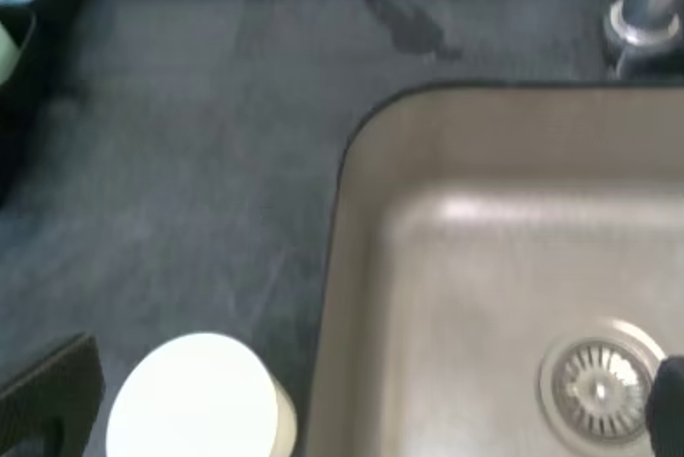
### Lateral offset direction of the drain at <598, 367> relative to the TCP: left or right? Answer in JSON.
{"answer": "right"}

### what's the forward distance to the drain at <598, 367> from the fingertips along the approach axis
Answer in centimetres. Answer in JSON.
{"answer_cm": 24.3}

